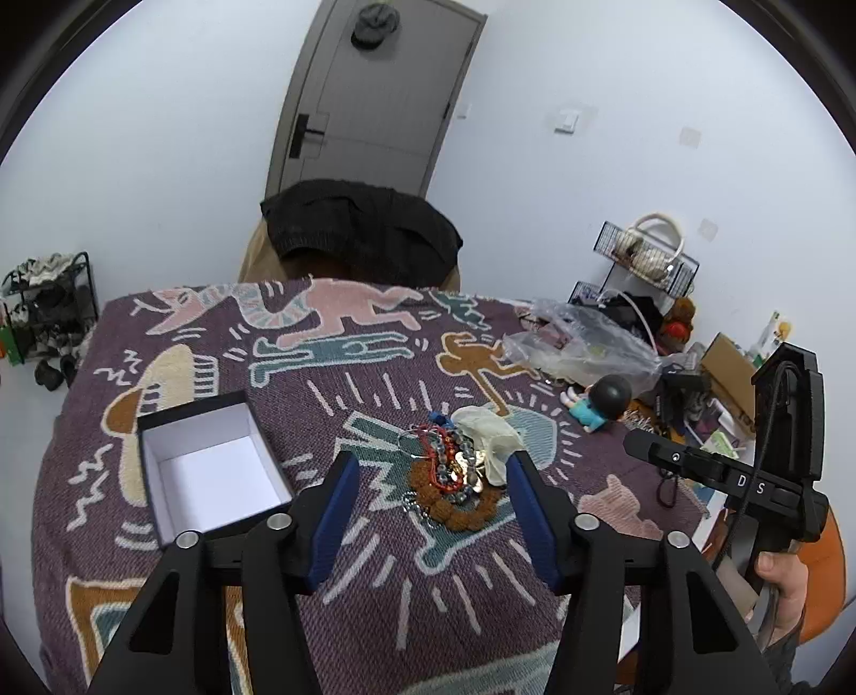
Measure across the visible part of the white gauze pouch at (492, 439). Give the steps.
Real size ≈ 4.0 cm
Opposite edges: (477, 449), (513, 427)
Size in the image = √((513 − 477)² + (449 − 427)²) = 42 px
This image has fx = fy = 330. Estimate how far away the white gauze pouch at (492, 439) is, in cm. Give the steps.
Depth = focal length × real size ÷ size in the image = 330 × 4.0 ÷ 42 = 31.4 cm
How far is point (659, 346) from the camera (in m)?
0.65
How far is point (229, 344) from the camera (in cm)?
36.4
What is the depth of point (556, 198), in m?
1.00
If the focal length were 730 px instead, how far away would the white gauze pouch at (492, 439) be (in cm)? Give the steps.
Depth = focal length × real size ÷ size in the image = 730 × 4.0 ÷ 42 = 69.5 cm
